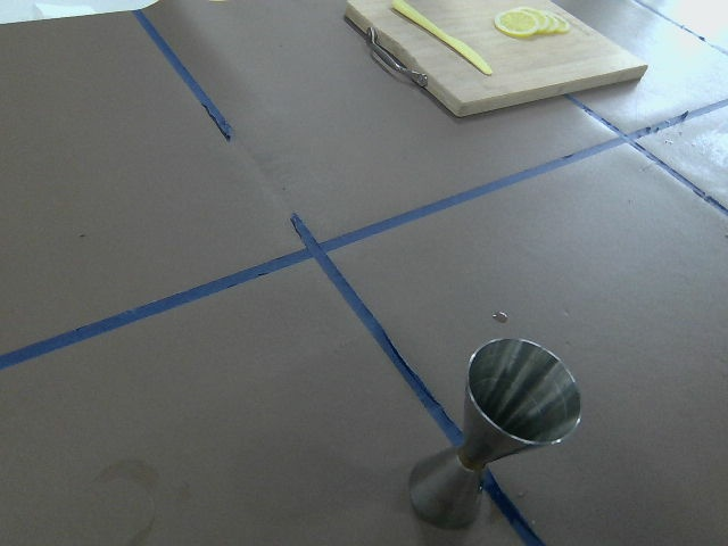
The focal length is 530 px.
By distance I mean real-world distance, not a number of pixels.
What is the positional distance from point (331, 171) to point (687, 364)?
320 mm

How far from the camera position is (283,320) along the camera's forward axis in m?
0.355

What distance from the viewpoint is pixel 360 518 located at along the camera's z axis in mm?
281

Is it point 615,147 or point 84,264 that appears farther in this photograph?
point 615,147

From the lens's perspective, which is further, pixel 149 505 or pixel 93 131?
pixel 93 131

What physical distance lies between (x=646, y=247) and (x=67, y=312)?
0.461 metres

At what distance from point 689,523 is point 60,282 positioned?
1.365ft

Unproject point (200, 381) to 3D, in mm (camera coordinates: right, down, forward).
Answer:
(-98, 63, 316)

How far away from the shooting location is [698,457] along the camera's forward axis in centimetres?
33.9

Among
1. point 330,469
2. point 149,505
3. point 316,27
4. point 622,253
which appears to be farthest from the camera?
point 316,27

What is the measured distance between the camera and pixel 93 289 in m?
0.346

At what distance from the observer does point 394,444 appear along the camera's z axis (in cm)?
31.1

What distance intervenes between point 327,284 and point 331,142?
172 millimetres

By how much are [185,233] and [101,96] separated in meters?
0.193

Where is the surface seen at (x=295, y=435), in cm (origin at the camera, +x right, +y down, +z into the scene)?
(-4.0, 9.2, 30.5)

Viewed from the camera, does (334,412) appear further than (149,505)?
Yes

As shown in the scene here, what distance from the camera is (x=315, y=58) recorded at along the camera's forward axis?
58.8cm

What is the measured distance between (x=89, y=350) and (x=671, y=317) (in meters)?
0.421

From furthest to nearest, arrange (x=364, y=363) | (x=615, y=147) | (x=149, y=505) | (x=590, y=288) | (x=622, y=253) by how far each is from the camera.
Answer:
(x=615, y=147) → (x=622, y=253) → (x=590, y=288) → (x=364, y=363) → (x=149, y=505)

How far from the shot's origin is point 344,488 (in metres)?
0.290

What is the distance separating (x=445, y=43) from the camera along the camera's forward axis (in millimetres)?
624

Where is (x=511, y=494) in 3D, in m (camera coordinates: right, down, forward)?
(0.084, 0.125, 0.303)

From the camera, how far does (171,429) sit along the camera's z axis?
29.5 centimetres
